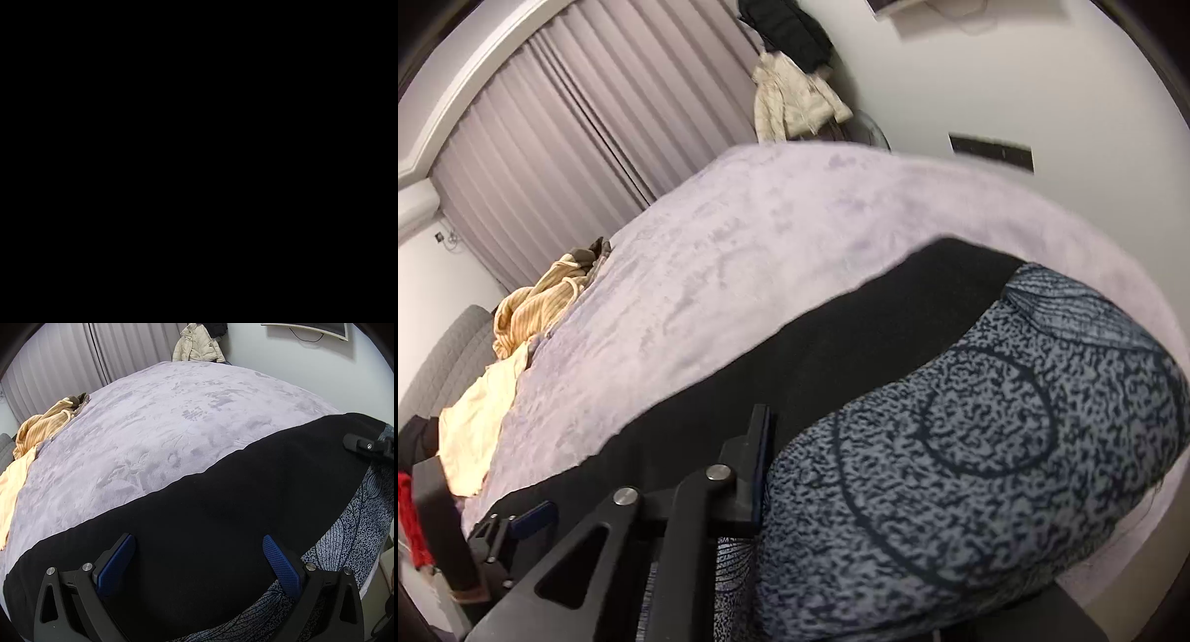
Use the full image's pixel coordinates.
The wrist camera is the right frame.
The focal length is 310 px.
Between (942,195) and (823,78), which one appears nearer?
(942,195)

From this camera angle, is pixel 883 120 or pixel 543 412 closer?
pixel 543 412

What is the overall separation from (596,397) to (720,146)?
6.099 feet

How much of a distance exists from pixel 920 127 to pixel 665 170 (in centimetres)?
145.9

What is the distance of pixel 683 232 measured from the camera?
51.1 centimetres

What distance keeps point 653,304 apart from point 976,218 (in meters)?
0.349

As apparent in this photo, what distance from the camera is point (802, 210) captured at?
333mm

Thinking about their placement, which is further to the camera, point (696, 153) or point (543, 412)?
point (696, 153)

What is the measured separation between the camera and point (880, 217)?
246 millimetres

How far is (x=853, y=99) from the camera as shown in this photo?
125.2 cm

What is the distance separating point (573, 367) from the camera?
38.1cm

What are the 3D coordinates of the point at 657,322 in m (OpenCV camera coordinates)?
(-0.135, -0.014, 0.300)

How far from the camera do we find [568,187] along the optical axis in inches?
54.05

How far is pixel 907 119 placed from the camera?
102.1 cm

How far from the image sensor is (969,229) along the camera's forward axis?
0.595ft

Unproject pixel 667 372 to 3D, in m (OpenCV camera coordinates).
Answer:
(-0.094, 0.029, 0.229)

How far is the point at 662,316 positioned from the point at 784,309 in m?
0.156
